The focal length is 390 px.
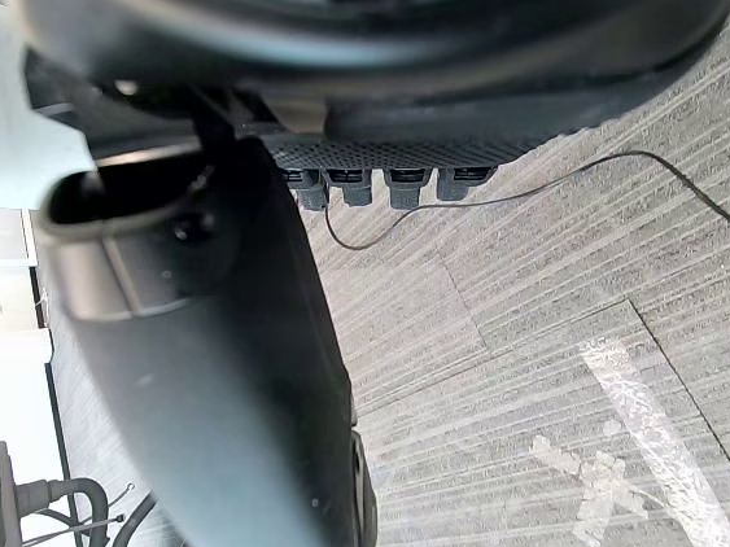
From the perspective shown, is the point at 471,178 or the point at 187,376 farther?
the point at 471,178

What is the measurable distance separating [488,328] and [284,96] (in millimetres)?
697

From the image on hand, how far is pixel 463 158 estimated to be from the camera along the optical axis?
0.272 feet

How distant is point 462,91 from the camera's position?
49 millimetres

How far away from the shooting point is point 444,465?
78.1 centimetres

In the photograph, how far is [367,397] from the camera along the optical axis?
91.4 centimetres

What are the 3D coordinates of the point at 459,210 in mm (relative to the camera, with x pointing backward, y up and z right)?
(-717, 116, 174)

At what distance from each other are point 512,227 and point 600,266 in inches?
5.78

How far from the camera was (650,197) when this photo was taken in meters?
0.518

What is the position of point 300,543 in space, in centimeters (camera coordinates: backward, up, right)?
(-6.0, -4.1, -1.0)

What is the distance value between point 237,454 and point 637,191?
0.633 m

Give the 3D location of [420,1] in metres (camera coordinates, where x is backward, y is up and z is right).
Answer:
(-0.039, 0.027, 0.006)

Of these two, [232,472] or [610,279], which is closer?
[232,472]

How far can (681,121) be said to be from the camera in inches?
19.23

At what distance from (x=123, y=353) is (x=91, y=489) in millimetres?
1461

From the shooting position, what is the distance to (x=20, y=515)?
0.947 m

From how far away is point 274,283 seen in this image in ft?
0.159

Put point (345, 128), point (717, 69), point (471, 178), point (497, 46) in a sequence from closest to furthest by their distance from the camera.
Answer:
1. point (497, 46)
2. point (345, 128)
3. point (471, 178)
4. point (717, 69)

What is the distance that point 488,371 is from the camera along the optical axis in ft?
2.307

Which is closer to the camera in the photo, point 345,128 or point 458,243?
point 345,128

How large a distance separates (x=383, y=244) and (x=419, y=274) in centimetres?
11.4

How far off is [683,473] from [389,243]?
605 millimetres

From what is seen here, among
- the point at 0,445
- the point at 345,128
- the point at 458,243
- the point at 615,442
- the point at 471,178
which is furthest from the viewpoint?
the point at 0,445
